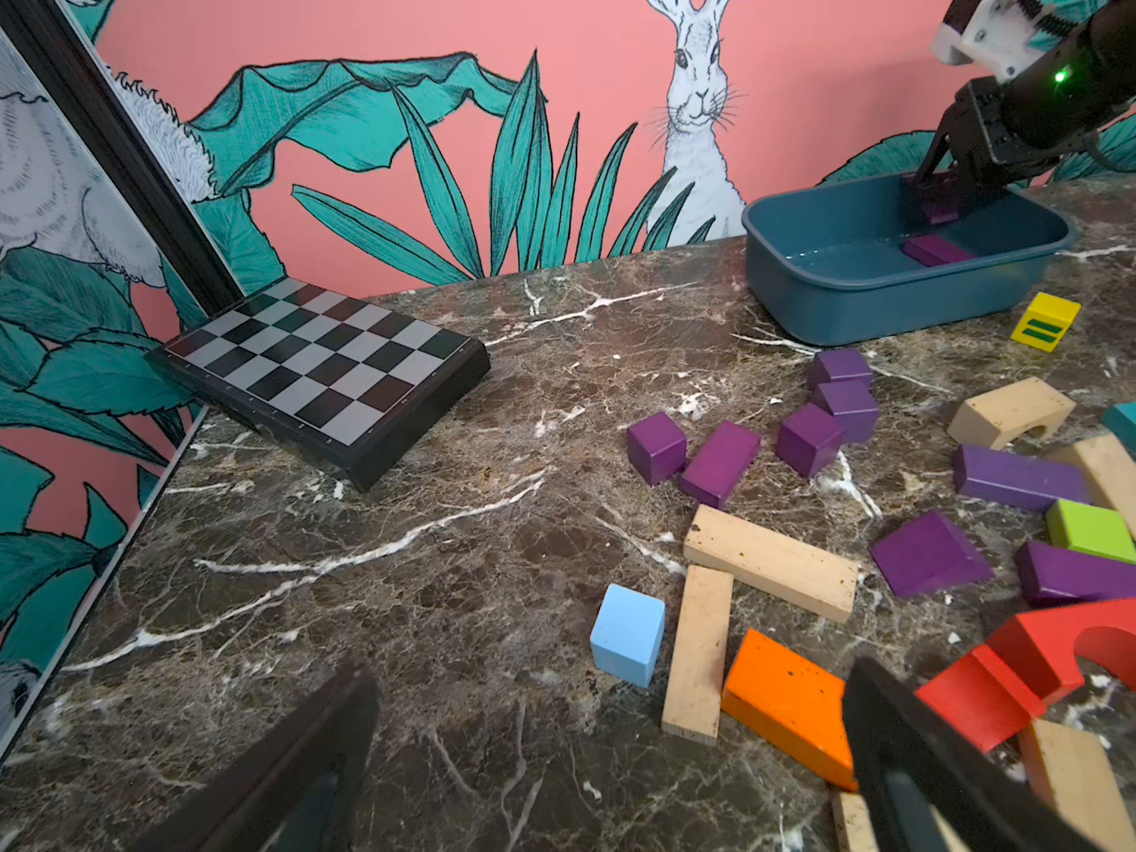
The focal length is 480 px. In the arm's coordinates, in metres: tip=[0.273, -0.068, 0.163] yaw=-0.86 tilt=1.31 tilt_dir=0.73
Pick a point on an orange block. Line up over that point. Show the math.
Orange block: pixel (782, 696)
Going straight down, the gripper lands at: (632, 838)
Offset right in the picture ≈ 0.067 m
Offset up in the picture ≈ 0.038 m
Picture right, in the arm's axes = (cos(yaw), sin(yaw)) = (cos(-0.86), sin(-0.86)) = (0.652, -0.758)
Picture up, in the arm's axes = (-sin(yaw), cos(yaw)) = (0.758, 0.652)
Move = offset right × picture right + offset up × picture up = 0.067 × (0.652, -0.758) + 0.038 × (0.758, 0.652) = (0.072, -0.026) m
Goal = tip + move = (0.273, -0.068) + (0.072, -0.026) = (0.345, -0.094) m
Distance to move = √(0.072² + (-0.026)²) = 0.077 m
Lined up before the move (within 0.02 m)? 0.077 ≥ 0.02, so no
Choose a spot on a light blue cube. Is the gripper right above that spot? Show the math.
Light blue cube: pixel (626, 634)
Going straight down, the gripper lands at: (632, 838)
Offset right in the picture ≈ 0.002 m
Offset up in the picture ≈ 0.065 m
Picture right, in the arm's axes = (cos(yaw), sin(yaw)) = (cos(-0.86), sin(-0.86)) = (0.652, -0.758)
Picture up, in the arm's axes = (-sin(yaw), cos(yaw)) = (0.758, 0.652)
Move = offset right × picture right + offset up × picture up = 0.002 × (0.652, -0.758) + 0.065 × (0.758, 0.652) = (0.051, 0.041) m
Goal = tip + move = (0.273, -0.068) + (0.051, 0.041) = (0.324, -0.027) m
Distance to move = √(0.051² + 0.041²) = 0.065 m
Lined up (within 0.02 m)? 0.065 ≥ 0.02, so no
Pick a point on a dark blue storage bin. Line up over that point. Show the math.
Dark blue storage bin: pixel (815, 279)
Going straight down, the gripper lands at: (632, 838)
Offset right in the picture ≈ 0.151 m
Offset up in the picture ≈ 0.289 m
Picture right, in the arm's axes = (cos(yaw), sin(yaw)) = (cos(-0.86), sin(-0.86)) = (0.652, -0.758)
Picture up, in the arm's axes = (-sin(yaw), cos(yaw)) = (0.758, 0.652)
Move = offset right × picture right + offset up × picture up = 0.151 × (0.652, -0.758) + 0.289 × (0.758, 0.652) = (0.318, 0.074) m
Goal = tip + move = (0.273, -0.068) + (0.318, 0.074) = (0.591, 0.006) m
Distance to move = √(0.318² + 0.074²) = 0.326 m
Lined up before the move (within 0.02 m)? 0.326 ≥ 0.02, so no
